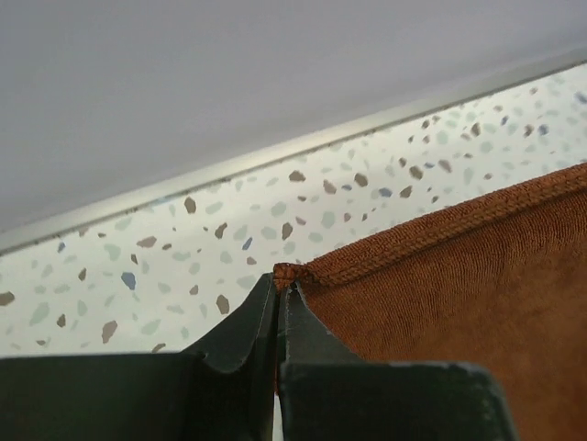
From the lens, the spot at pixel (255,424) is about 0.063 m away.
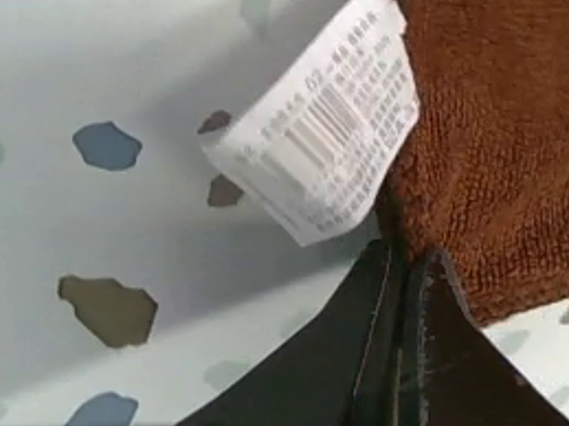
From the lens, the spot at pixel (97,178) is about 0.136 m away.
